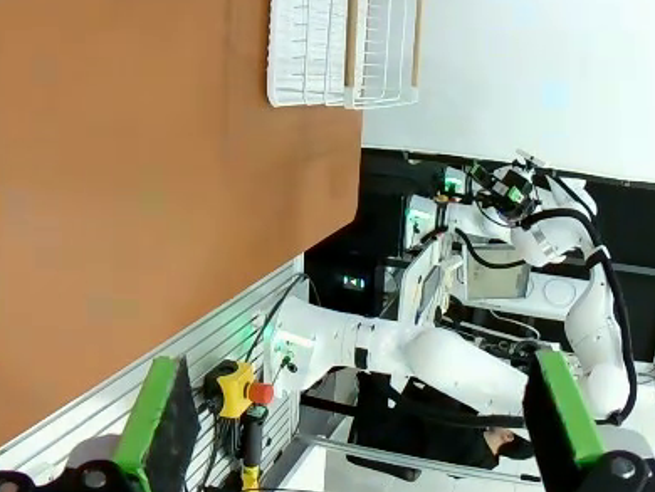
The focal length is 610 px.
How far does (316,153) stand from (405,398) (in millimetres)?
1636

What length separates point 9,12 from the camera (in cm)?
40.9

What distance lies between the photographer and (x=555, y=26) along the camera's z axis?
176.3 centimetres

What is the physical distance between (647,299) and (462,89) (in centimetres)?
314.6

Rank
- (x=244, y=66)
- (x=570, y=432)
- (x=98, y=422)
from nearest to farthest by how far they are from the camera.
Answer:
(x=570, y=432), (x=98, y=422), (x=244, y=66)

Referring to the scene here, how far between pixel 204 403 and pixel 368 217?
136.5cm

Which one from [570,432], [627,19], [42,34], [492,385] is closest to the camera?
[570,432]

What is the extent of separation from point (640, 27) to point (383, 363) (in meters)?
1.373

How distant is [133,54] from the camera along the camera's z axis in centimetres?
56.6

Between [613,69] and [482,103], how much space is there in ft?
1.472

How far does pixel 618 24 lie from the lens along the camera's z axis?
5.579 feet

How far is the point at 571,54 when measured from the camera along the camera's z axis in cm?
177.1

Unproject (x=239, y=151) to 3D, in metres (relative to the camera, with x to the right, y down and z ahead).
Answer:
(-0.120, -0.126, 0.810)

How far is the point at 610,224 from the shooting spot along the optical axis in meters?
4.102

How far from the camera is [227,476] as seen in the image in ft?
3.640

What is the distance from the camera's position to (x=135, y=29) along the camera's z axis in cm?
55.9

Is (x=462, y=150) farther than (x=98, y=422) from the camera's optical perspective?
Yes

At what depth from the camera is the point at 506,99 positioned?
1869 millimetres

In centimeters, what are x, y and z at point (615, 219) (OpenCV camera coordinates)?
(208.2, -17.1, 408.0)

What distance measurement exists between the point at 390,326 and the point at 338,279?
165.0 cm

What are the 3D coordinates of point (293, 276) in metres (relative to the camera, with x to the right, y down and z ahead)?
(-0.074, 0.065, 1.306)

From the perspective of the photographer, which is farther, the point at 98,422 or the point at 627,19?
the point at 627,19

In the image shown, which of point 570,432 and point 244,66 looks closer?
point 570,432
